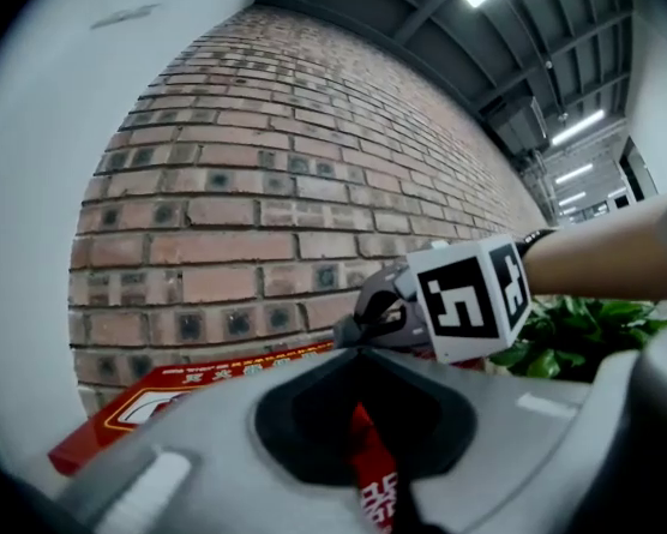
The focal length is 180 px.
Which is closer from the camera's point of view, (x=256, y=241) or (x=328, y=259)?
(x=256, y=241)

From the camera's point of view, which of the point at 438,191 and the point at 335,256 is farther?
the point at 438,191

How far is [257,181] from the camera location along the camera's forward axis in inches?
11.91

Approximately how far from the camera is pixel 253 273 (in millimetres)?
275

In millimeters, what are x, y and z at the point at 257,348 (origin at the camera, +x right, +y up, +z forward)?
(-116, -123, 253)

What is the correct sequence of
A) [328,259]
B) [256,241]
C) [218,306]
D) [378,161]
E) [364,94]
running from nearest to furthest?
[218,306] → [256,241] → [328,259] → [378,161] → [364,94]

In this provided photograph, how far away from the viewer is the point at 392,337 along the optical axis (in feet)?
0.620

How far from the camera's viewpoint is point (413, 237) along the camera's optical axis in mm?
435

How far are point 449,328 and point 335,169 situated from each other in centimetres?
38.6

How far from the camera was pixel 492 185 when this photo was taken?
937 millimetres

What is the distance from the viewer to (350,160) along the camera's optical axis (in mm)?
404

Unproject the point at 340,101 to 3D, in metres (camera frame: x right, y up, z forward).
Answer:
(0.010, 0.525, 0.449)

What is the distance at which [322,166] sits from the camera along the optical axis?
0.366 metres

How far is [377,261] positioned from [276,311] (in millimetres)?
222

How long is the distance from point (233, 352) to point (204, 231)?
0.621 ft

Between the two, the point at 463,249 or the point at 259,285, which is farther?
the point at 259,285

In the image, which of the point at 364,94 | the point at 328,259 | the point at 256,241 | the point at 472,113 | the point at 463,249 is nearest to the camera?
the point at 463,249

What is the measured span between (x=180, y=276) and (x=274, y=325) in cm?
16.0

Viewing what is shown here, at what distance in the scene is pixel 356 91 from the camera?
0.504 metres

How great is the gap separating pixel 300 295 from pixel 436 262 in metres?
0.231

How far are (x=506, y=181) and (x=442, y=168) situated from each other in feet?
5.365

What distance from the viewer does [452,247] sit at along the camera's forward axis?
0.319ft

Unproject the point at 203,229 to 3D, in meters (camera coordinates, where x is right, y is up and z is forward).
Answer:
(-0.207, 0.057, 0.253)
